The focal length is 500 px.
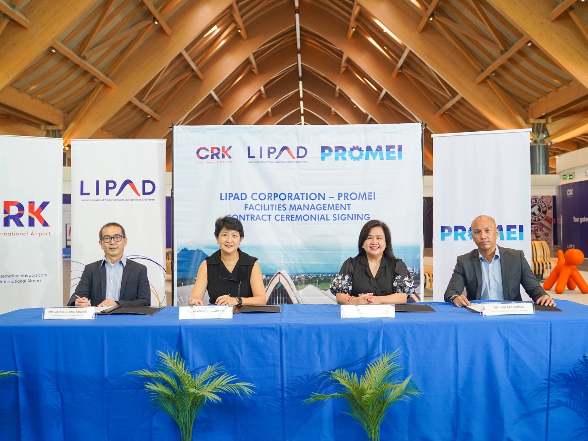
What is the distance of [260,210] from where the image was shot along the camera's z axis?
161 inches

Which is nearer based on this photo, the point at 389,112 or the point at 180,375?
the point at 180,375

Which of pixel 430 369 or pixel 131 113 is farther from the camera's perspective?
pixel 131 113

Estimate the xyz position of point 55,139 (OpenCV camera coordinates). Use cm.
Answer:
(-188, -64, 401)

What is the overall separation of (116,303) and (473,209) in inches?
111

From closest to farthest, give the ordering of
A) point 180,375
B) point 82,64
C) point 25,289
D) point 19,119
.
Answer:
point 180,375, point 25,289, point 82,64, point 19,119

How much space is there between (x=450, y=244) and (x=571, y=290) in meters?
5.09

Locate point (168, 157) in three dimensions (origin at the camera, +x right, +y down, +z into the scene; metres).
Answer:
(-5.15, -2.60, 20.74)

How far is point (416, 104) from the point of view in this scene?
15623mm

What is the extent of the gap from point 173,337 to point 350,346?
775mm

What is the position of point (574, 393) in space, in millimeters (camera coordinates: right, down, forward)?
(1237, 762, 2188)

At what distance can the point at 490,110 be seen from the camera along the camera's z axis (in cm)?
1260

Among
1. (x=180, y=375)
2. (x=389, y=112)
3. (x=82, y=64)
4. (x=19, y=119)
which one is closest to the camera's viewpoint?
(x=180, y=375)

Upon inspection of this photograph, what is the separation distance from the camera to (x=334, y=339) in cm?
217

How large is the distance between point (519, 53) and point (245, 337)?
11091 millimetres

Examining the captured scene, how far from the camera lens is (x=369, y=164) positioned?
4050mm

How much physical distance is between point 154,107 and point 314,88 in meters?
9.33

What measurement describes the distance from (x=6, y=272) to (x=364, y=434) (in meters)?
3.11

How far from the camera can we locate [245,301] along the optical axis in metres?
2.93

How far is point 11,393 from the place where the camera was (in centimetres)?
224

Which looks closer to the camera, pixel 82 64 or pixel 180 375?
pixel 180 375

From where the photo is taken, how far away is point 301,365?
2185mm

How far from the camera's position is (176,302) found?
13.5ft
